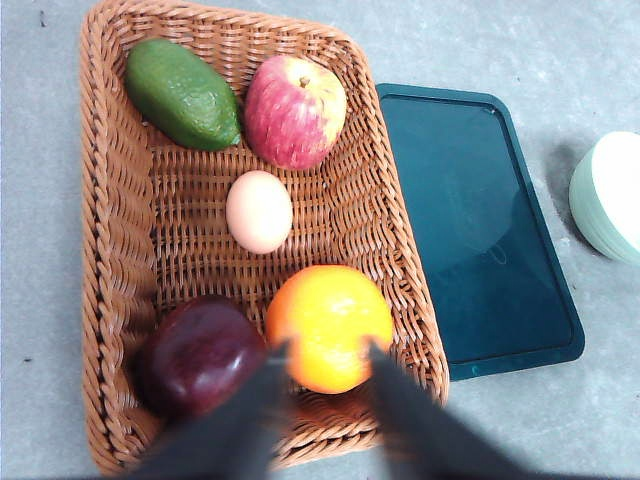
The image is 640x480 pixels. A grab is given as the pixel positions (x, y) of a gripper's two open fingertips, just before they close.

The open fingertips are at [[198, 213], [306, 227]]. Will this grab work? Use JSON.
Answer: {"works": true}

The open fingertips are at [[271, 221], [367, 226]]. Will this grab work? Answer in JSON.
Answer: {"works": false, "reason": "finger_hits_object"}

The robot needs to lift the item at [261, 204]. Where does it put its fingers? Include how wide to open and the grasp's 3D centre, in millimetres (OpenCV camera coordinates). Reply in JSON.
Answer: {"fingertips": [[207, 218], [298, 225]], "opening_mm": 65, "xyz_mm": [-55, -12, 319]}

